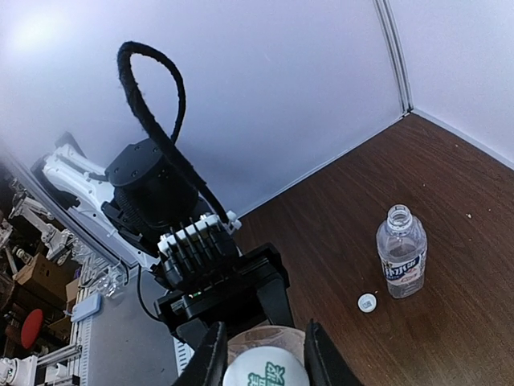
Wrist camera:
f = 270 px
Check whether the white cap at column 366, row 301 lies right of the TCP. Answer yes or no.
yes
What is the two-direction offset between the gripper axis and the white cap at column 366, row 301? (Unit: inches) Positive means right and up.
(6.9, -9.7)
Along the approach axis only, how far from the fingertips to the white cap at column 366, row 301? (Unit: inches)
9.4
